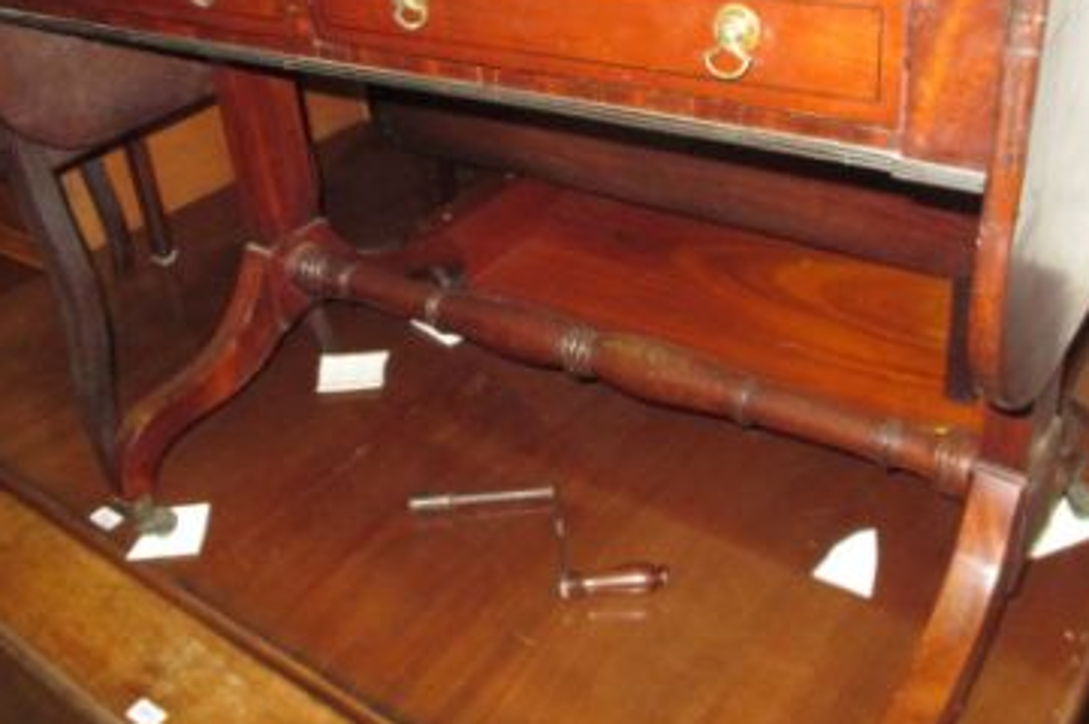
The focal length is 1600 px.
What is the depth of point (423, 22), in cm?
106.5
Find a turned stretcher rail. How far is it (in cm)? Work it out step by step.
Pixel: (638, 363)
Edge pixels: (288, 260), (969, 466)
Apparent span = √((969 - 288)² + (466 - 260)²) = 711 px
Real span ≈ 61.6 cm
Distance = focal length × real span / apparent span = 1600 × 61.6 / 711 = 138.6 cm
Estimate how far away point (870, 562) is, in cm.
136.2
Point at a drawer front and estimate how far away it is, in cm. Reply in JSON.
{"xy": [619, 25], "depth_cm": 98.6}
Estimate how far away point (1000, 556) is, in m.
1.18
